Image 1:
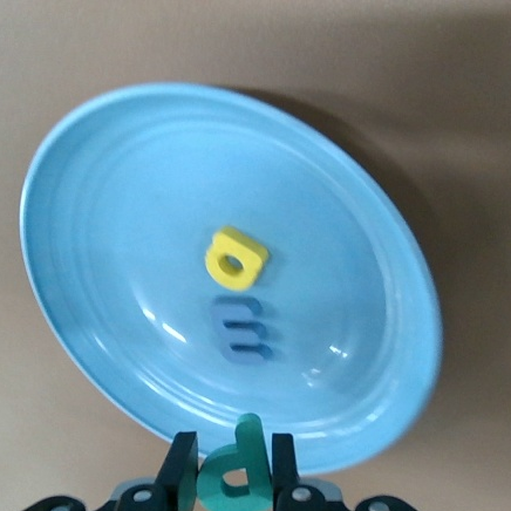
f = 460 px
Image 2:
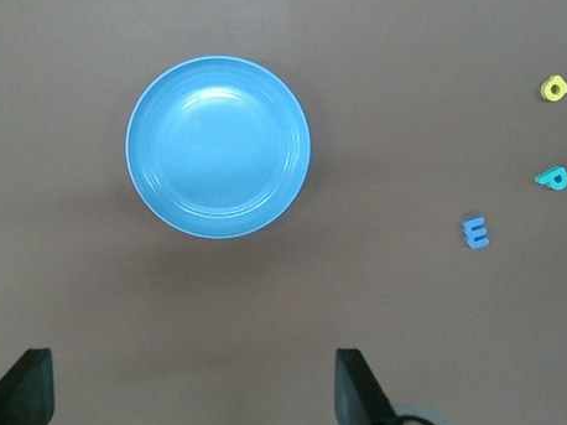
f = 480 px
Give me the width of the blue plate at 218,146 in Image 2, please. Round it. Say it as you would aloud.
Twenty centimetres.
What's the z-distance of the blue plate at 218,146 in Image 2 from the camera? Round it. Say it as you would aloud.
Fifty-three centimetres.
